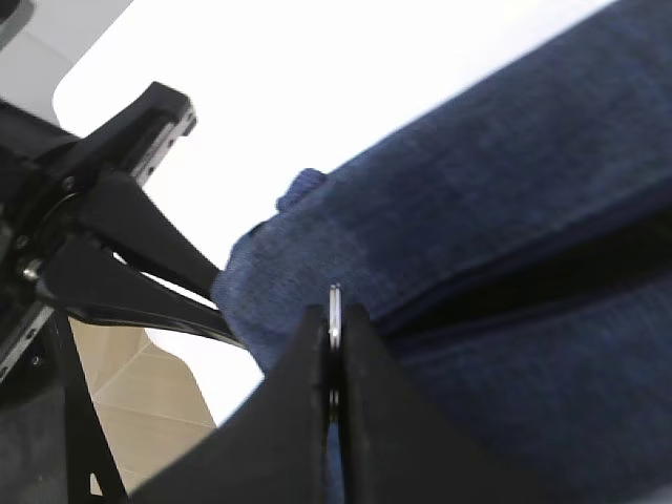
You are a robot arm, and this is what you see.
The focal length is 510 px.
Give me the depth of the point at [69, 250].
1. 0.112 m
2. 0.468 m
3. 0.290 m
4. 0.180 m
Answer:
4. 0.180 m
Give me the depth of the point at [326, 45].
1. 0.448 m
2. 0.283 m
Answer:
1. 0.448 m
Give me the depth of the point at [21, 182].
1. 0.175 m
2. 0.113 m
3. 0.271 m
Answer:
1. 0.175 m
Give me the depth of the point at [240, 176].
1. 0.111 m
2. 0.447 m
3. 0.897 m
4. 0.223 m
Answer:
2. 0.447 m
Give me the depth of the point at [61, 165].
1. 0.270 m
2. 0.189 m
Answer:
2. 0.189 m
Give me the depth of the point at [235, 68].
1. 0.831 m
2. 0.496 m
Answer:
2. 0.496 m
